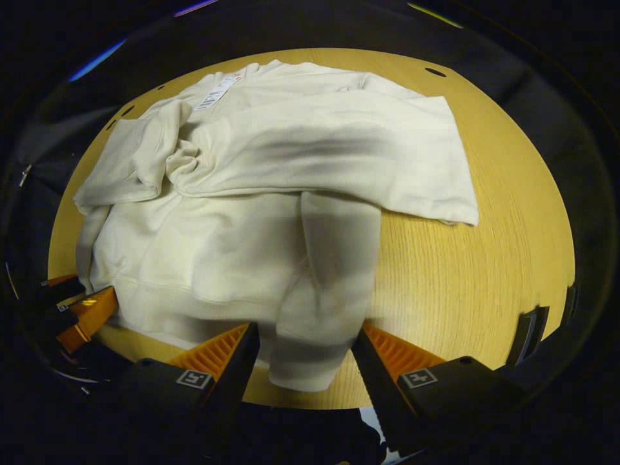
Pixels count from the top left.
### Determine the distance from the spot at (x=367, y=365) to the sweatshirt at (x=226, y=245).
about 137 mm

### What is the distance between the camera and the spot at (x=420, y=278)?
about 144 mm

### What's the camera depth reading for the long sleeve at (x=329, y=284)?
about 129 mm

